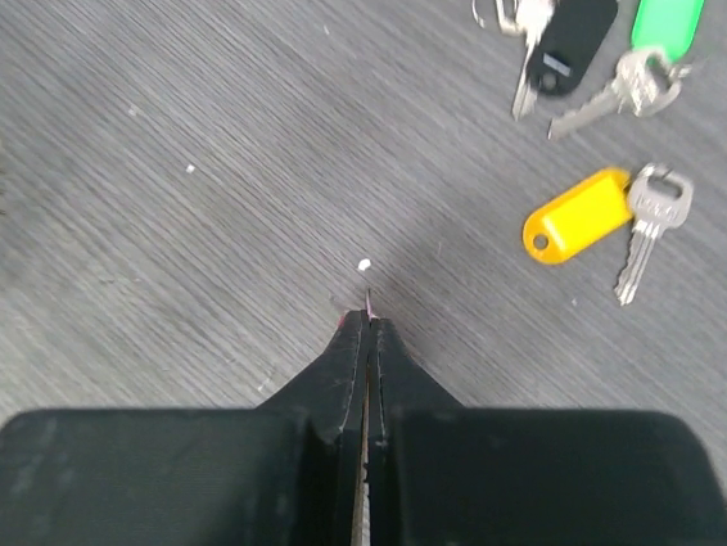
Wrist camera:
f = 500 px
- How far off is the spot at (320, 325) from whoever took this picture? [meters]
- 0.20 meters
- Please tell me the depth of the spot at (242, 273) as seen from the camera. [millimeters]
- 199 millimeters
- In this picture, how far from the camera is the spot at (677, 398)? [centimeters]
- 18 centimeters
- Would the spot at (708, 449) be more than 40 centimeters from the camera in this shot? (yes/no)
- no
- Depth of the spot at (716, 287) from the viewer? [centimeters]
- 18 centimeters
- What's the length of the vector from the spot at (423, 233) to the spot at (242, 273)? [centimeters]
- 7 centimeters
